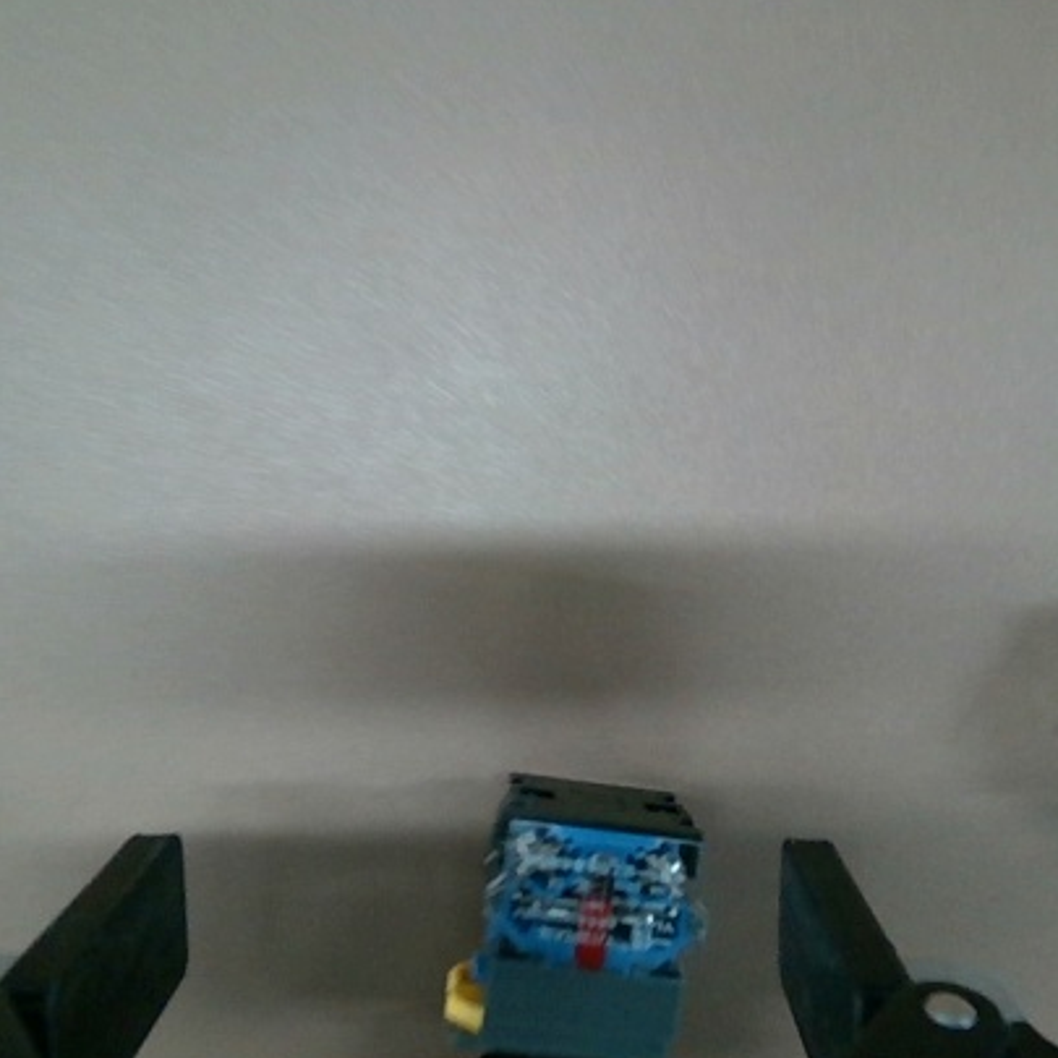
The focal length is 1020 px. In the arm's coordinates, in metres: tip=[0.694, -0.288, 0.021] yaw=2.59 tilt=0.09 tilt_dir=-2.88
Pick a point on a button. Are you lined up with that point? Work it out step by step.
Button: at (594, 913)
Where the gripper would land: (485, 837)
Offset right in the picture ≈ 0.018 m
Offset up in the picture ≈ -0.010 m
Picture right, in the arm's axes = (cos(yaw), sin(yaw)) = (cos(2.59), sin(2.59)) = (-0.852, 0.524)
Picture up, in the arm's axes = (-sin(yaw), cos(yaw)) = (-0.524, -0.852)
Move = offset right * picture right + offset up * picture up = 0.018 * (-0.852, 0.524) + (-0.010) * (-0.524, -0.852) = (-0.010, 0.018) m
New position = tip + move = (0.694, -0.288) + (-0.010, 0.018) = (0.684, -0.270) m
Distance to move = sqrt((-0.010)^2 + 0.018^2) = 0.021 m
Lined up (within 0.02 m)? 0.021 >= 0.02, so no
